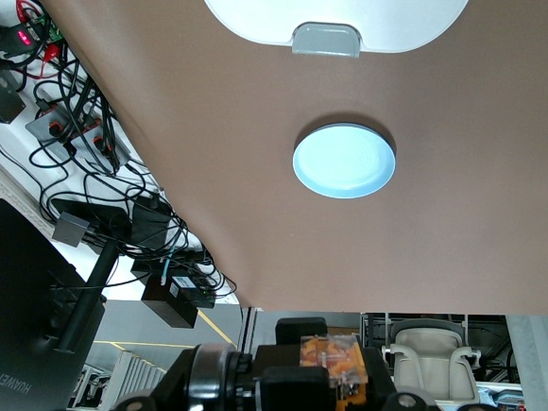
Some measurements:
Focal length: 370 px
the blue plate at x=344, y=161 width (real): 7.5 inches
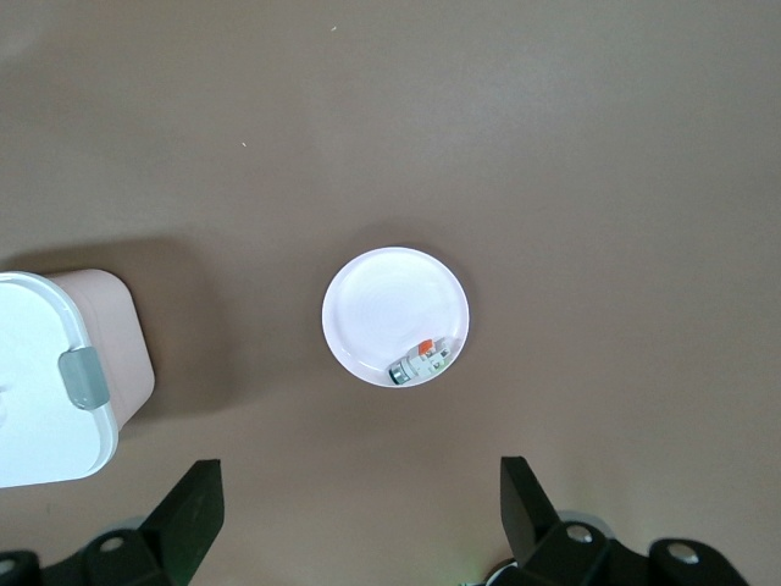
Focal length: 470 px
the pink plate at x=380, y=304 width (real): 7.3 inches
